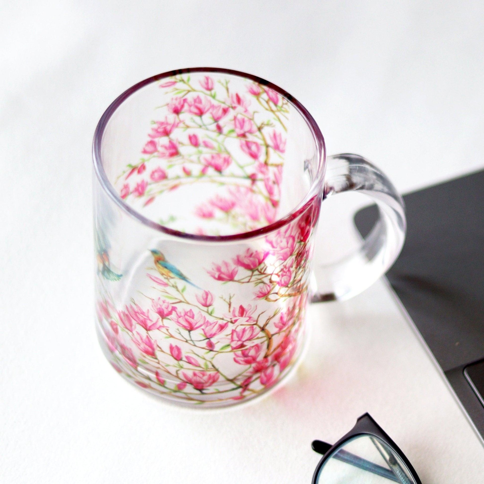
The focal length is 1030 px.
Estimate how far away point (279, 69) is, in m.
0.517
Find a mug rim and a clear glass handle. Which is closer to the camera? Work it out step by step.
Mug rim: pixel (197, 237), depth ~ 32.4 cm
Clear glass handle: pixel (376, 239), depth ~ 41.8 cm
Comparison: 32.4 < 41.8
Closer to the camera: mug rim
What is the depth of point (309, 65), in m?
0.520
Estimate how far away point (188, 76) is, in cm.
37.0
